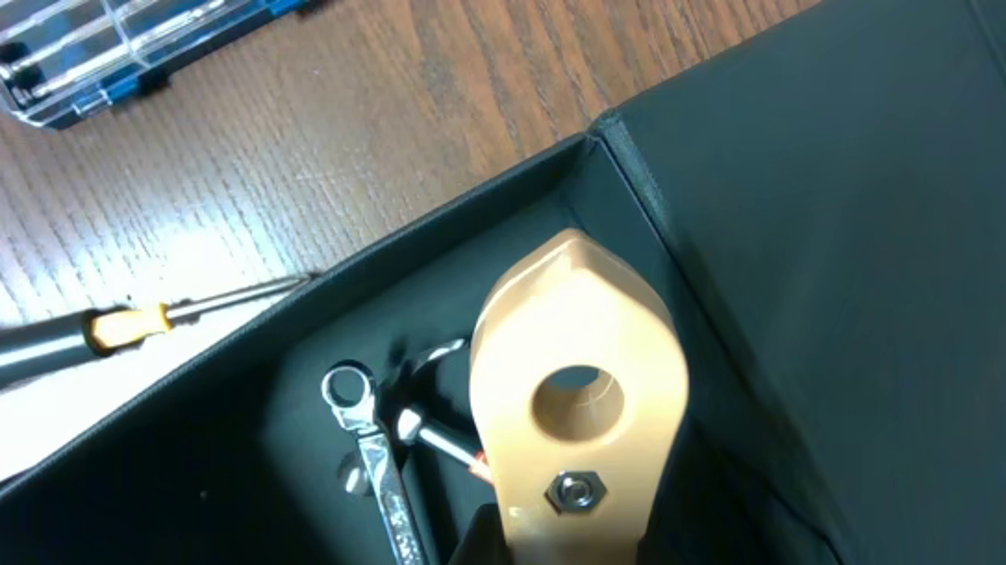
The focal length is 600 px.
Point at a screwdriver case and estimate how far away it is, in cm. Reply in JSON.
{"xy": [840, 191], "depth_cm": 18.1}
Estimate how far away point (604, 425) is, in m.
0.074
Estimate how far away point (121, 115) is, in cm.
20.9
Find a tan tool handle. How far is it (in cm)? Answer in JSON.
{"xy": [577, 441], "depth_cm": 7.3}
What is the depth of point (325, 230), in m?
0.217
